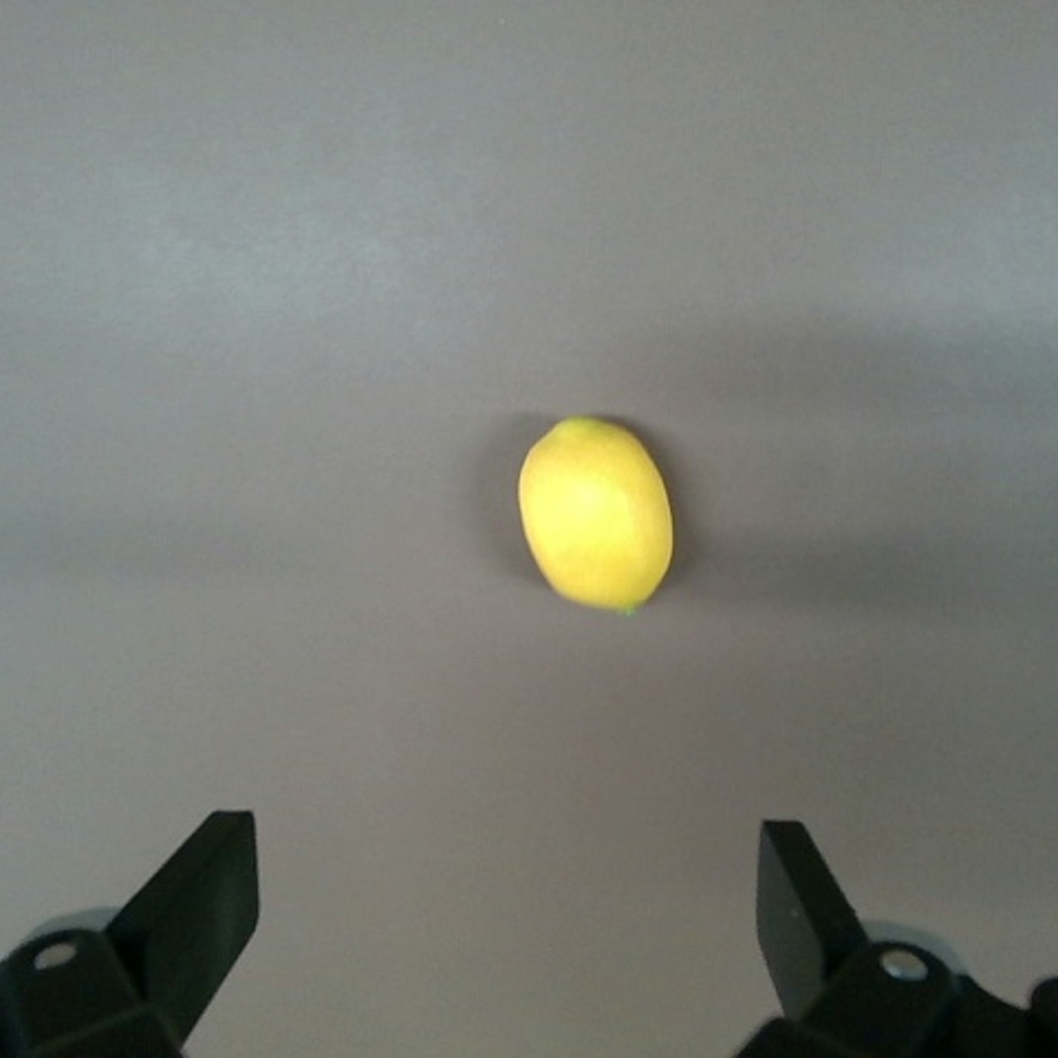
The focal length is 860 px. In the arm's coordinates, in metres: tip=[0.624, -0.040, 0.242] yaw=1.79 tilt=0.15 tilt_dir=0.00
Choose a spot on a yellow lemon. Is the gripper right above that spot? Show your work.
Yellow lemon: at (596, 519)
Going straight down, the gripper lands at: (551, 580)
Offset right in the picture ≈ 0.018 m
Offset up in the picture ≈ 0.028 m
Picture right, in the arm's axes = (cos(yaw), sin(yaw)) = (cos(1.79), sin(1.79)) = (-0.217, 0.976)
Picture up, in the arm's axes = (-sin(yaw), cos(yaw)) = (-0.976, -0.217)
Move = offset right × picture right + offset up × picture up = 0.018 × (-0.217, 0.976) + 0.028 × (-0.976, -0.217) = (-0.031, 0.011) m
New position = tip + move = (0.624, -0.040) + (-0.031, 0.011) = (0.593, -0.029) m
Length of the move = √((-0.031)² + 0.011²) = 0.033 m
Lined up (within 0.02 m)? 0.033 ≥ 0.02, so no
